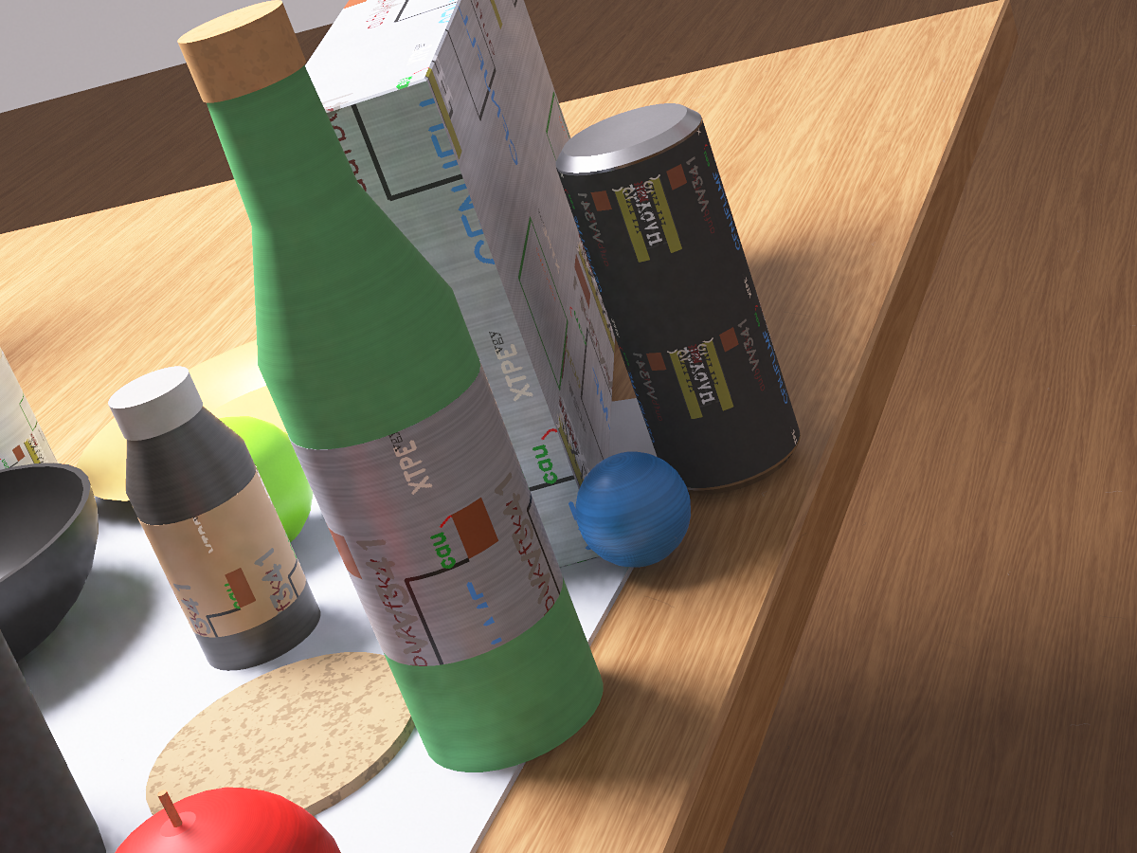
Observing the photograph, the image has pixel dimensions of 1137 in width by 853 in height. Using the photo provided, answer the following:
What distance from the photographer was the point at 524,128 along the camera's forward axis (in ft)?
2.491

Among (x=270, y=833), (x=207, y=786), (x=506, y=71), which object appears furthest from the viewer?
(x=506, y=71)

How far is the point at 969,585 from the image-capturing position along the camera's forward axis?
1786 mm

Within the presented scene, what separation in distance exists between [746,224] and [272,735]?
16.35 inches

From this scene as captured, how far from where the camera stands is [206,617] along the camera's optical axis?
67.3cm

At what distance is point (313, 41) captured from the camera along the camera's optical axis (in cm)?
550.1

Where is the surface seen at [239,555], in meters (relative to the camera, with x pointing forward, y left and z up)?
(0.663, 0.117, -0.046)

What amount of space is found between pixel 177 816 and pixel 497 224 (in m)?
0.250

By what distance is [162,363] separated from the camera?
104.2 cm

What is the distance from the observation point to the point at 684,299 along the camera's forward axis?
644mm

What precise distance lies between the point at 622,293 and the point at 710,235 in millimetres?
37

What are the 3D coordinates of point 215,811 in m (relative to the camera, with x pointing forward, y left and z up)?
(0.479, 0.090, -0.098)

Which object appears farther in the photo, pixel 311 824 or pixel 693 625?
pixel 693 625

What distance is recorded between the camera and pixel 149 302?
3.805 feet

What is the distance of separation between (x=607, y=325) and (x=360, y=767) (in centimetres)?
30.2

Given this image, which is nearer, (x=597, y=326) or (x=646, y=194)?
(x=646, y=194)

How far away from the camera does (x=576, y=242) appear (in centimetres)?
81.2
